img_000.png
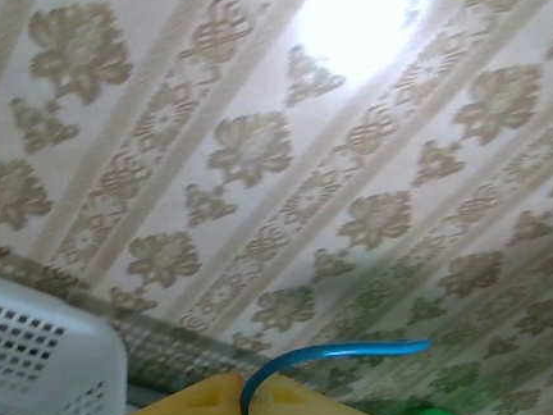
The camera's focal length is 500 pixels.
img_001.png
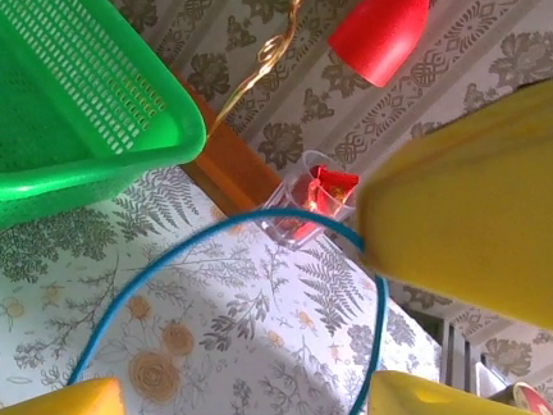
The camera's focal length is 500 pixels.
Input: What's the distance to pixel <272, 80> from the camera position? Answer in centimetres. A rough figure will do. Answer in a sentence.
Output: Seen from the camera, pixel <272, 80> lies at a depth of 67cm.
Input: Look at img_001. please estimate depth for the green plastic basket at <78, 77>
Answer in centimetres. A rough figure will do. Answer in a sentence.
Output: The z-distance from the camera to the green plastic basket at <78, 77> is 46cm.
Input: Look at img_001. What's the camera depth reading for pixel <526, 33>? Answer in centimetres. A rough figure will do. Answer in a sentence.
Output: Pixel <526, 33> has a depth from the camera of 56cm.
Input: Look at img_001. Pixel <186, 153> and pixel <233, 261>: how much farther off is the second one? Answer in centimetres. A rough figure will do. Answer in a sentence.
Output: With pixel <186, 153> set to zero depth, pixel <233, 261> sits at 11cm.
